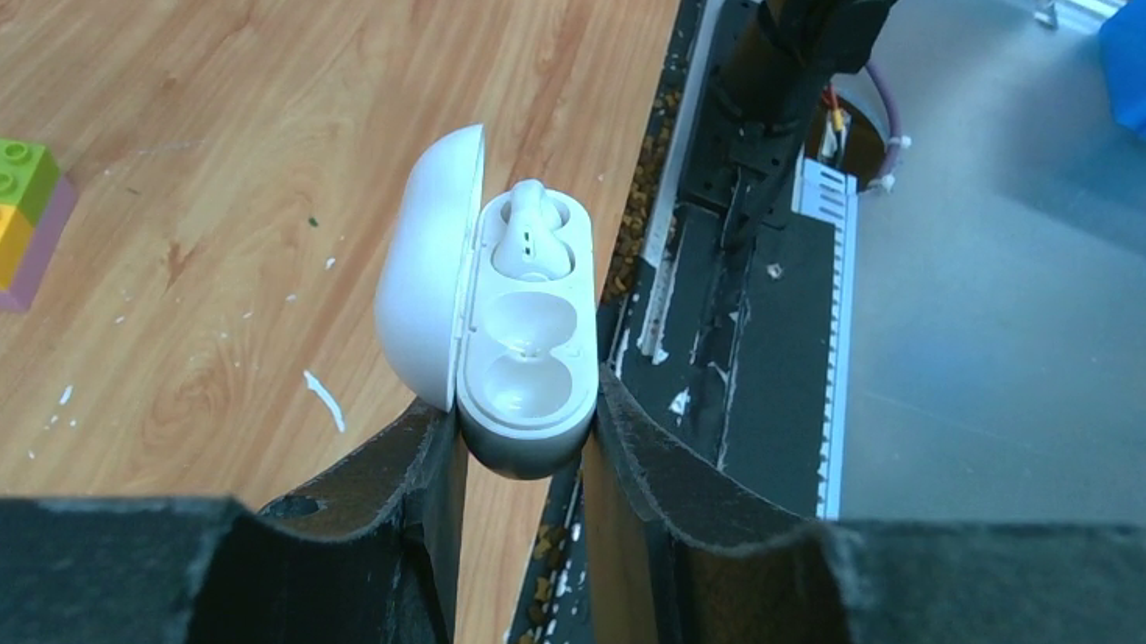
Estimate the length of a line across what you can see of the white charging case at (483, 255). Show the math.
True size ~ 6.2 cm
Edge pixels: (479, 125), (490, 468)
Apparent size = sqrt((490 - 479)**2 + (468 - 125)**2) = 343 px
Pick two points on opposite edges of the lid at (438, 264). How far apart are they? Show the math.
True size ~ 1.3 cm
Edge pixels: (387, 257), (467, 268)
Apparent size = sqrt((467 - 387)**2 + (268 - 257)**2) = 81 px
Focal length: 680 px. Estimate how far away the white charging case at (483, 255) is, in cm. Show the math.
Depth = focal length * true size / apparent size = 680 * 6.2 / 343 = 12.3 cm
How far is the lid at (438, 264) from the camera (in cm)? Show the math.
Depth = focal length * true size / apparent size = 680 * 1.3 / 81 = 10.9 cm
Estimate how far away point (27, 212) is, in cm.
28.4
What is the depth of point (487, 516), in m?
0.30
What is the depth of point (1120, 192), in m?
0.51
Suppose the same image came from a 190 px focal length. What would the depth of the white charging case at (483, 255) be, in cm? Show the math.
Depth = focal length * true size / apparent size = 190 * 6.2 / 343 = 3.4 cm
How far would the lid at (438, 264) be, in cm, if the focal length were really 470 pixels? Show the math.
Depth = focal length * true size / apparent size = 470 * 1.3 / 81 = 7.5 cm
